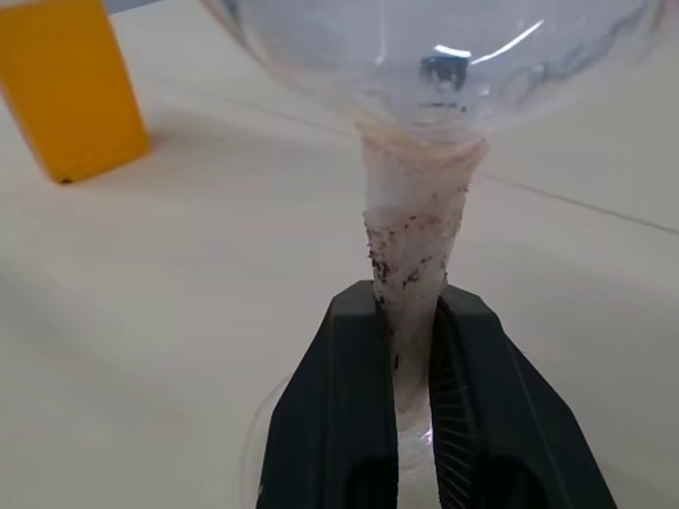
Of point 336,336 and point 25,118, the one farther from the camera is point 25,118.
Measured point to point, point 336,336 and point 97,1 are 9.6 in apart.
How much farther point 97,1 is than point 456,316 from the camera: 6.6 in.
From the camera's viewpoint, the closer of point 23,124 and point 399,372 is point 399,372.
Point 106,162 sits 10.8 in from the camera.
The distance separating point 456,316 and point 25,118 is roughly 9.7 in.
